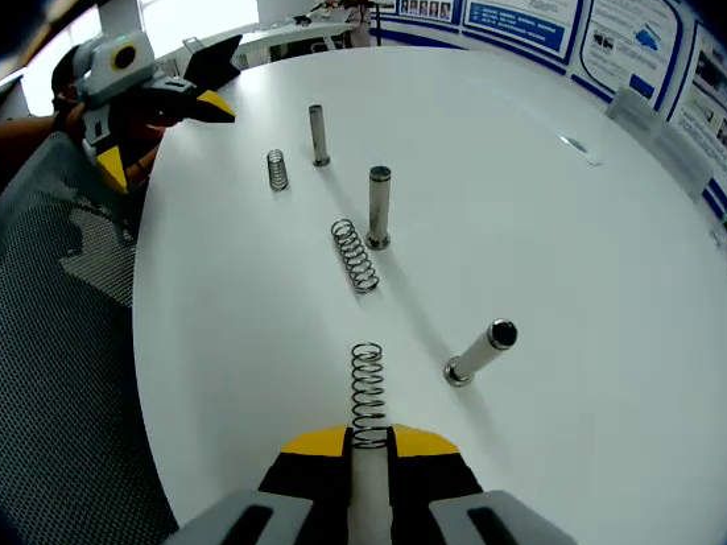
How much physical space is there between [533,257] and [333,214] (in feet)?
0.505

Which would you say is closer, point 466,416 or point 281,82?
point 466,416

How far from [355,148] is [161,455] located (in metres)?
0.297

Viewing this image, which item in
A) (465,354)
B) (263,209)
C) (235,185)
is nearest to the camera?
(465,354)

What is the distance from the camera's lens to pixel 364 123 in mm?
293

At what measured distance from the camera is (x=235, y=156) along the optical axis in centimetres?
26.4

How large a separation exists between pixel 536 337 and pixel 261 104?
17.87 inches

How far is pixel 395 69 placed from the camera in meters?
0.462

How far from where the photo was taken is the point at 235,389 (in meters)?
0.131

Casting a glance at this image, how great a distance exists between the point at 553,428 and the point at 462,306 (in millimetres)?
95

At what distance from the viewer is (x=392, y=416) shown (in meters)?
0.124

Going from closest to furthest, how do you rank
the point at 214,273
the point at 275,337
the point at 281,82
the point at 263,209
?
the point at 275,337, the point at 214,273, the point at 263,209, the point at 281,82

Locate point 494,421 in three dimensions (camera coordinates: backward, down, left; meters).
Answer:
(-0.119, 0.077, -0.069)

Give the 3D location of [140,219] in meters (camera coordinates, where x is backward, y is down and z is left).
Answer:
(-0.220, -0.061, 0.234)

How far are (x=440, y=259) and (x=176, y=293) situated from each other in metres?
0.186

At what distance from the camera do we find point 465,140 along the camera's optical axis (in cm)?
27.6

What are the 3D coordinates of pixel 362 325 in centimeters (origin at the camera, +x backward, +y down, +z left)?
(-15.3, 2.9, 0.1)

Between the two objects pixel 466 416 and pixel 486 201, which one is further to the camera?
pixel 486 201

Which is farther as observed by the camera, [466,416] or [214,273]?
[214,273]

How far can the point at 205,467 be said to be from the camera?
0.104m

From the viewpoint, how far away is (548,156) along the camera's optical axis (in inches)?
10.86

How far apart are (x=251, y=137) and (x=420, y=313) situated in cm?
28.2

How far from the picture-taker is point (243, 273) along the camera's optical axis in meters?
0.174
